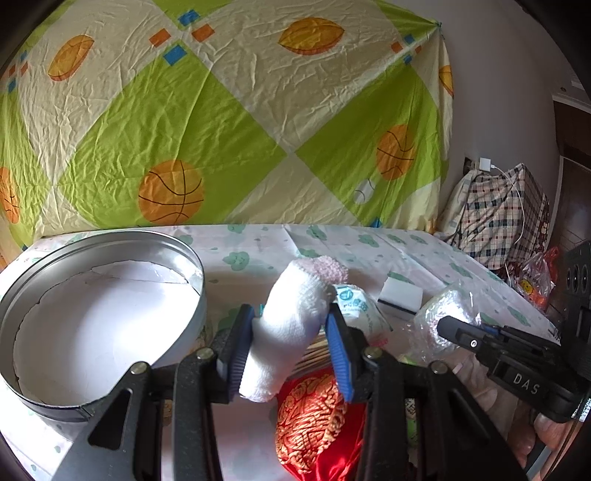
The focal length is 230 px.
Input: So how far is the spot at pixel (x=311, y=224) from the spot at pixel (x=371, y=308)?
A: 10.8 inches
B: 15.4 inches
C: 7.5 inches
D: 22.1 inches
Output: B
Input: What's the z-distance of the spot at pixel (x=234, y=100) from the camera?
A: 23.9 inches
B: 13.8 inches
Output: B
Input: Which would the camera see as farther away: the spot at pixel (x=123, y=259) or the spot at pixel (x=311, y=224)?
A: the spot at pixel (x=311, y=224)
B: the spot at pixel (x=123, y=259)
Output: A
Input: Need depth of the spot at pixel (x=464, y=278) from the camera.
A: 24.1 inches
B: 14.7 inches
Output: B
